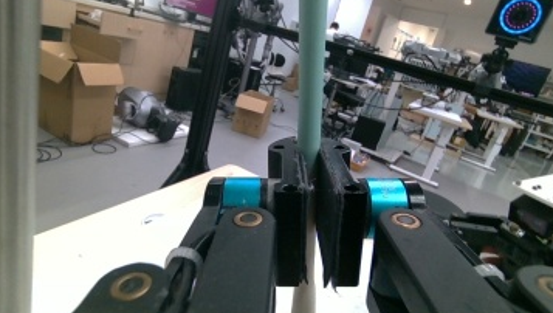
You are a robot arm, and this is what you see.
<question>Distance from camera to the tall pole @ (6, 120): does it exceed 26cm? Answer yes or no.</question>
<answer>No.</answer>
<question>Pick the farther one: the point at (467, 27) or the point at (240, 127).</question>
<answer>The point at (467, 27).</answer>
<question>the point at (470, 168) or the point at (65, 55) nearer to camera</question>
<answer>The point at (65, 55).</answer>
<question>Find how much deeper the point at (62, 95) is than the point at (352, 250) in this image. Round it.</question>
<answer>About 190cm.</answer>
<question>What depth does the camera see the point at (107, 0) at? Round it.</question>
<answer>About 269cm.</answer>
<question>How far does the point at (352, 250) sit from the tall pole @ (6, 120)? Round it.</question>
<answer>About 14cm.</answer>
